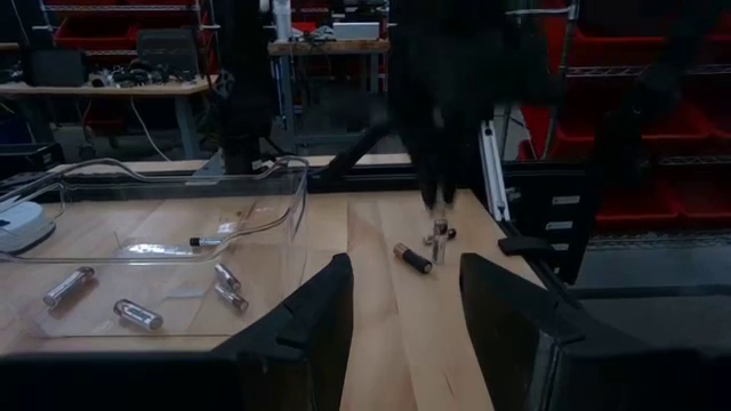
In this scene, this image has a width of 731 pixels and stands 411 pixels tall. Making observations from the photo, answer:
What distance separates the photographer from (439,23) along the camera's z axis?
0.817ft

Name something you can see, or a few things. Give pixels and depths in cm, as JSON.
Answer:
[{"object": "small silver battery", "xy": [440, 238], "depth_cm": 40.0}]

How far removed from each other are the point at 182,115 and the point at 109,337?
8.611 ft

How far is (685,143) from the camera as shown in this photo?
1397 mm

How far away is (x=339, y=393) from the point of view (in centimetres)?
8.5

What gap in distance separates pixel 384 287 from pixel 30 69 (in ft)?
10.28

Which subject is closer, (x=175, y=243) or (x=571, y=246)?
(x=175, y=243)

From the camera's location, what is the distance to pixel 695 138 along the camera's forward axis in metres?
1.38

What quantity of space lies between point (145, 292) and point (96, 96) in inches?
100.15

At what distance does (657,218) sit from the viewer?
155.3 centimetres

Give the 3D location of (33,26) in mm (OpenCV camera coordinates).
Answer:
(-2820, -1536, 3098)

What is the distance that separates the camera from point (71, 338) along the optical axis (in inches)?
12.22

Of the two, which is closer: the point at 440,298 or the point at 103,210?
the point at 440,298

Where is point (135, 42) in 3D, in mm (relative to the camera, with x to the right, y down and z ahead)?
(-1912, -1366, 3009)

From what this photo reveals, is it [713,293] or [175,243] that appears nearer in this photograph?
[175,243]

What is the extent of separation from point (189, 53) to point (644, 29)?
2.97 metres

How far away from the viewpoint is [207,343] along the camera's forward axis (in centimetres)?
30.5

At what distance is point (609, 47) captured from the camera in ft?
3.99
